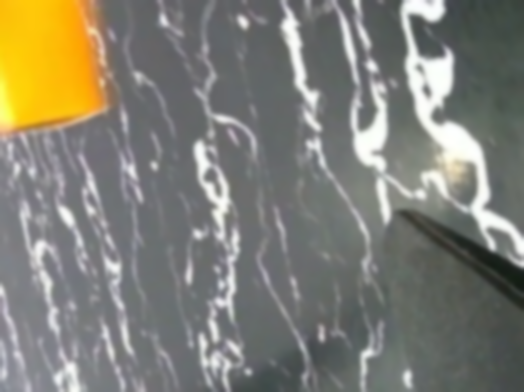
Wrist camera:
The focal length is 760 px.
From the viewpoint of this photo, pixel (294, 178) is 0.392 metres away.
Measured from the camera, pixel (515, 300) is 0.099 metres away.
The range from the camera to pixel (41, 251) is 0.679 metres.
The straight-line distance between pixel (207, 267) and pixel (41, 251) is 0.265 metres.
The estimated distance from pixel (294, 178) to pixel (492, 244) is 0.112 metres.
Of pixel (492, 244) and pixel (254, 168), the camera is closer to pixel (492, 244).
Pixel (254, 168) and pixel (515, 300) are 0.319 metres apart.
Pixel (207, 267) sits 0.472 metres from the camera.
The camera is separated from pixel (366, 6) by 0.331 metres.
